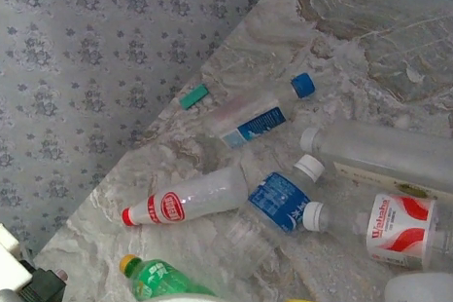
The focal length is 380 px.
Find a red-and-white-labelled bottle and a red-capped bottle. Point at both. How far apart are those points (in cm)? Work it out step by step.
Red-and-white-labelled bottle: at (398, 230), depth: about 34.4 cm
Red-capped bottle: at (184, 201), depth: about 52.1 cm
Gap across the image: about 19.2 cm
Depth gap = 52.1 - 34.4 = 17.7 cm
Straight-line distance = sqrt(gap across the image^2 + depth gap^2) = sqrt(19.2^2 + 17.7^2) = 26.1 cm
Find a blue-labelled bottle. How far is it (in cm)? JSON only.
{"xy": [281, 198], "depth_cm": 42.7}
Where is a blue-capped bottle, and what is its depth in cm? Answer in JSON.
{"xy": [261, 116], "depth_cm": 51.8}
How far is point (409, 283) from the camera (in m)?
0.319
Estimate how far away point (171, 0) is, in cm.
66.2
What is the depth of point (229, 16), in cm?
73.8
